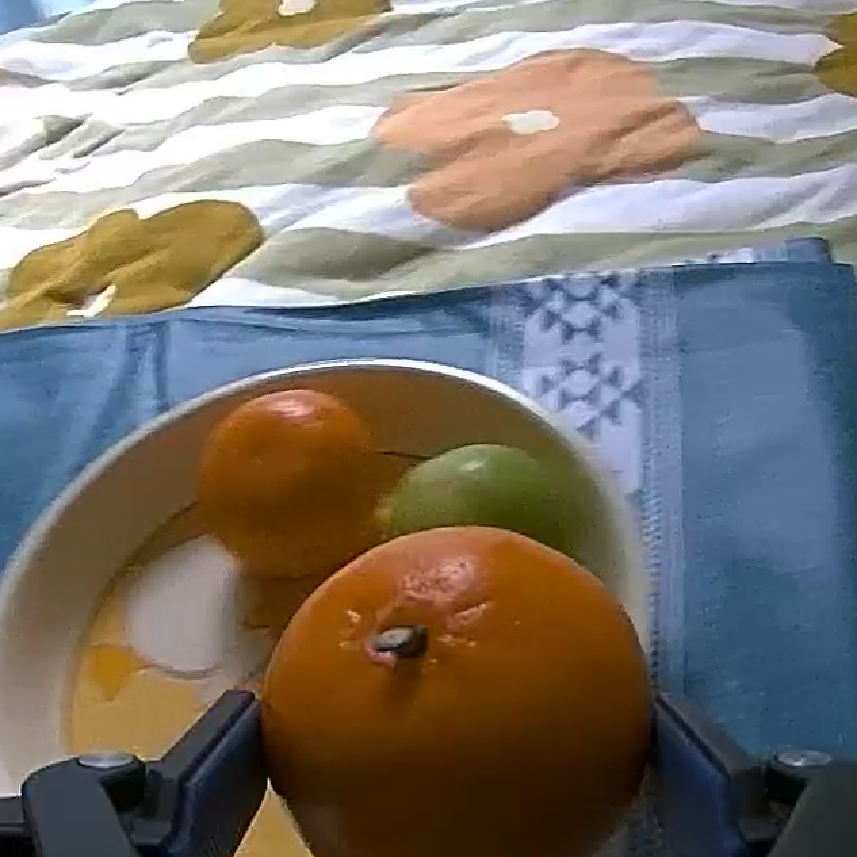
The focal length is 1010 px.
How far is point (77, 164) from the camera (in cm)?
101.7
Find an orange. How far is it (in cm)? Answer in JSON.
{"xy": [459, 693], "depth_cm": 11.9}
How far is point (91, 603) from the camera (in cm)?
32.3
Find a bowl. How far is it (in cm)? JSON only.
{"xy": [129, 498], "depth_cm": 33.6}
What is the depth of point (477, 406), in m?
0.325
